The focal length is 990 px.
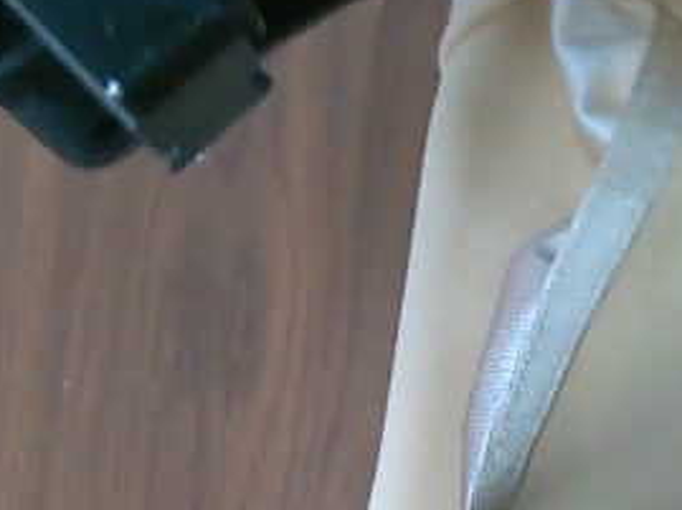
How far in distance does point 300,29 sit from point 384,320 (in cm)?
11.2

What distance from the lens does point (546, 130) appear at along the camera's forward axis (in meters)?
0.182

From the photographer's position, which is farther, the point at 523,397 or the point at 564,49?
the point at 564,49

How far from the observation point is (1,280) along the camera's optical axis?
0.273 m

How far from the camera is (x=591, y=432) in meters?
0.134

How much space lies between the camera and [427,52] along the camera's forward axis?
0.664 feet

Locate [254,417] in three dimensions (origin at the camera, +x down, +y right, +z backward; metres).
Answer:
(0.037, -0.019, -0.229)

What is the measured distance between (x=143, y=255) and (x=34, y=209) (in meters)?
0.036

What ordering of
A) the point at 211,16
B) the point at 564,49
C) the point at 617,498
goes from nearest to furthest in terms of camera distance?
the point at 211,16 < the point at 617,498 < the point at 564,49

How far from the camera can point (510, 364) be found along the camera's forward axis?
0.138m

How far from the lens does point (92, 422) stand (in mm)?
258

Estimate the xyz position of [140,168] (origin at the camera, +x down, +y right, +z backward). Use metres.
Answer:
(-0.019, -0.045, -0.245)

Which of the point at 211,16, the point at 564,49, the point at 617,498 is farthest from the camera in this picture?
the point at 564,49

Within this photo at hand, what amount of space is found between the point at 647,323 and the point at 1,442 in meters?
0.198

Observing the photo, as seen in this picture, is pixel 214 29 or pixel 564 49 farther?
pixel 564 49

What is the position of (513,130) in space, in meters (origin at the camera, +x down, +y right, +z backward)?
(-0.023, 0.032, -0.185)

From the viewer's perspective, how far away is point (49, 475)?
26.7 cm

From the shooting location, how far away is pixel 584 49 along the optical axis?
172mm

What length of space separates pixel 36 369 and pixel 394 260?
0.360 ft

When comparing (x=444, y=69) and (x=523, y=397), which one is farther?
(x=444, y=69)

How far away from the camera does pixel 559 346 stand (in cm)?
13.6

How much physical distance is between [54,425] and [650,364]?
17.7cm

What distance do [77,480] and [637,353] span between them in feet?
0.566
